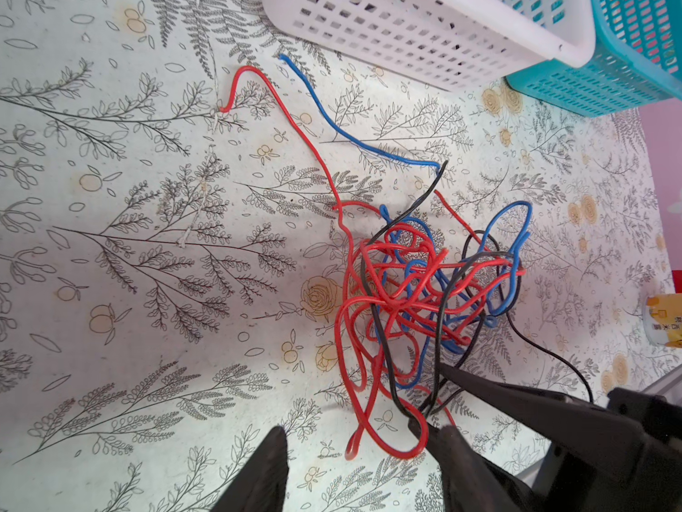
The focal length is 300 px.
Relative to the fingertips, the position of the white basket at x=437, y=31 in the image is higher.
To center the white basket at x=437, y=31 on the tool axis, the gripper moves 2.0 inches right and 5.0 inches up.
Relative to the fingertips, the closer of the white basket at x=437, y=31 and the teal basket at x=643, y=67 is the white basket.
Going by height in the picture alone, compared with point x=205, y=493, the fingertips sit higher.
